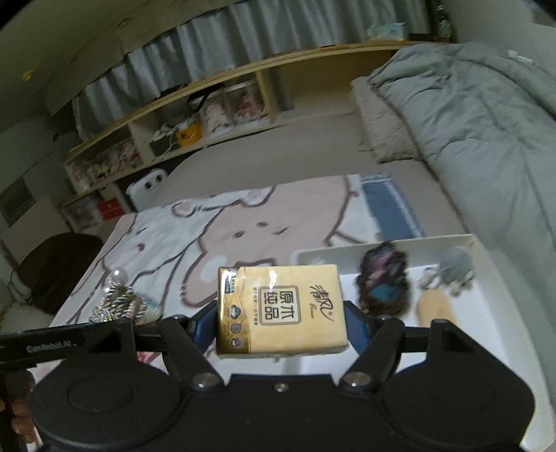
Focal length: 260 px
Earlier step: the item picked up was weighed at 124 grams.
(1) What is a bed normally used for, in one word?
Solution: Sleeping
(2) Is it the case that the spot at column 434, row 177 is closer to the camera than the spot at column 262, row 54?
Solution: Yes
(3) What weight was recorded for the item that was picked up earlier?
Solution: 124 grams
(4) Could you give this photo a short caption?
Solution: A black gripper reaches over a bed toward a white tray of small objects.
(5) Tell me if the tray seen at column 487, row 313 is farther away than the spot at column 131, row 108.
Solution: No
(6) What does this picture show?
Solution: It shows a black gripper in front of a yellowish rectangular item, with a white tray, a patterned cover, a pale green-grey quilt and a wooden shelf beyond it.
